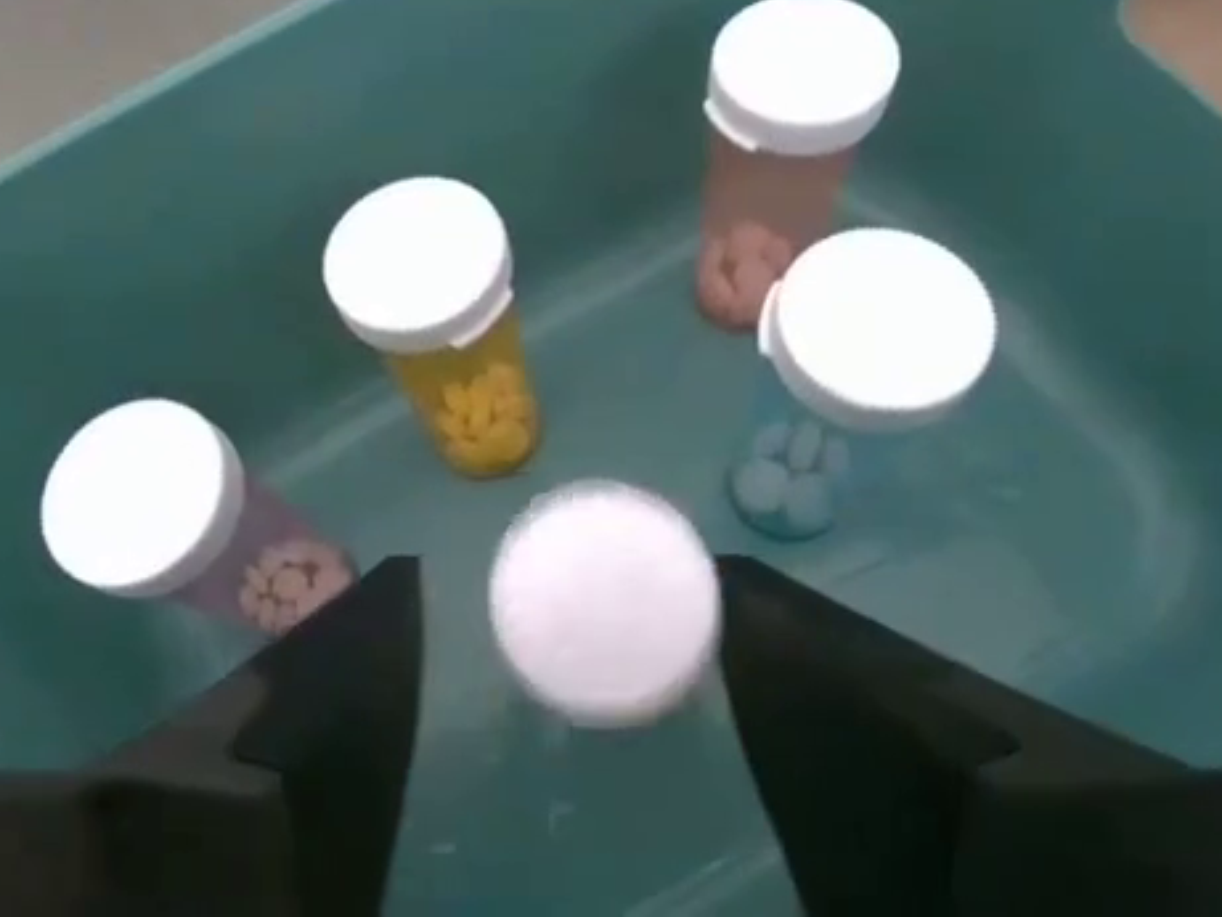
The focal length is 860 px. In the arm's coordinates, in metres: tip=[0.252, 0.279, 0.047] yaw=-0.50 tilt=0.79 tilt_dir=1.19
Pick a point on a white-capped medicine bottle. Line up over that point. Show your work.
White-capped medicine bottle: at (165, 528)
Going straight down, the gripper lands at: (574, 598)
Offset right in the image ≈ -0.051 m
Offset up in the image ≈ 0.008 m
Image right, in the arm's axes = (cos(yaw), sin(yaw)) = (cos(-0.50), sin(-0.50)) = (0.878, -0.479)
Image up, in the arm's axes = (-sin(yaw), cos(yaw)) = (0.479, 0.878)
Move = offset right × image right + offset up × image up = -0.051 × (0.878, -0.479) + 0.008 × (0.479, 0.878) = (-0.041, 0.031) m
Goal = tip + move = (0.252, 0.279) + (-0.041, 0.031) = (0.211, 0.310) m
Length of the move = √((-0.041)² + 0.031²) = 0.051 m
Lined up before the move (within 0.02 m)? 0.051 ≥ 0.02, so no
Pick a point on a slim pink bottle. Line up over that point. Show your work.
Slim pink bottle: at (801, 51)
Going straight down, the gripper lands at: (574, 598)
Offset right in the image ≈ 0.036 m
Offset up in the image ≈ 0.074 m
Image right, in the arm's axes = (cos(yaw), sin(yaw)) = (cos(-0.50), sin(-0.50)) = (0.878, -0.479)
Image up, in the arm's axes = (-sin(yaw), cos(yaw)) = (0.479, 0.878)
Move = offset right × image right + offset up × image up = 0.036 × (0.878, -0.479) + 0.074 × (0.479, 0.878) = (0.067, 0.048) m
Goal = tip + move = (0.252, 0.279) + (0.067, 0.048) = (0.319, 0.327) m
Length of the move = √(0.067² + 0.048²) = 0.082 m
Lined up before the move (within 0.02 m)? 0.082 ≥ 0.02, so no
